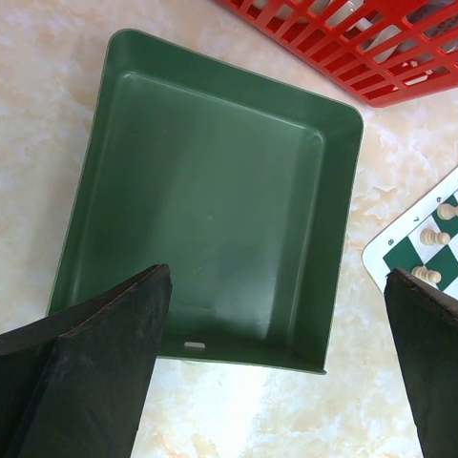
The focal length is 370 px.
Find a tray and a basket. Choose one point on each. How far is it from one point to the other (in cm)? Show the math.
Tray: at (200, 181), depth ~ 29.9 cm
Basket: at (411, 57), depth ~ 25.3 cm
Difference across the image ~ 17.2 cm
Depth difference = 29.9 - 25.3 = 4.6 cm
Distance = sqrt(difference across the image**2 + depth difference**2) = sqrt(17.2**2 + 4.6**2) = 17.8 cm
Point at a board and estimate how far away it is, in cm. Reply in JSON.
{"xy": [411, 254], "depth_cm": 37.0}
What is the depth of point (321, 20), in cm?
25.7
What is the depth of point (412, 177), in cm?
37.2
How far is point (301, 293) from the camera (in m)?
0.32
